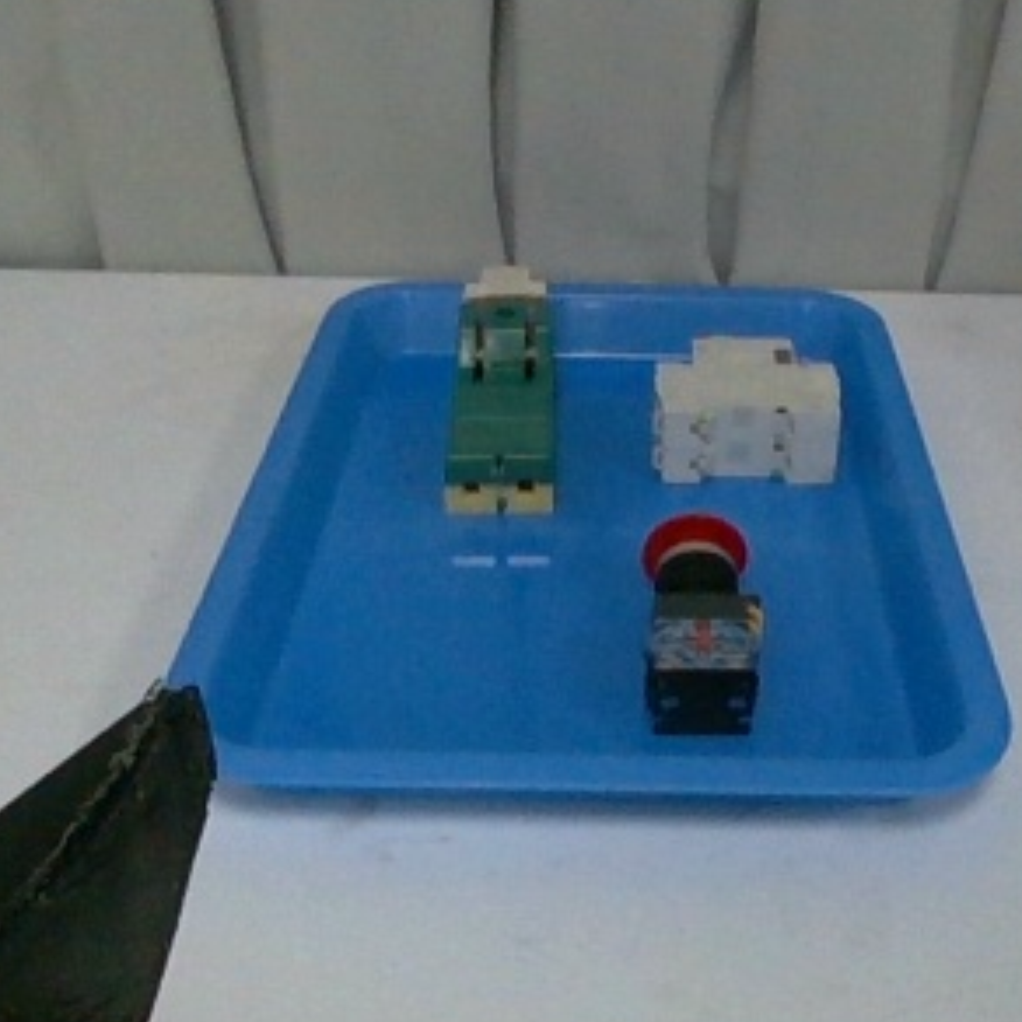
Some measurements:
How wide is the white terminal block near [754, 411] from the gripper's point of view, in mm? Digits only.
75
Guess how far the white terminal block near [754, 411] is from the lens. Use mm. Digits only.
574
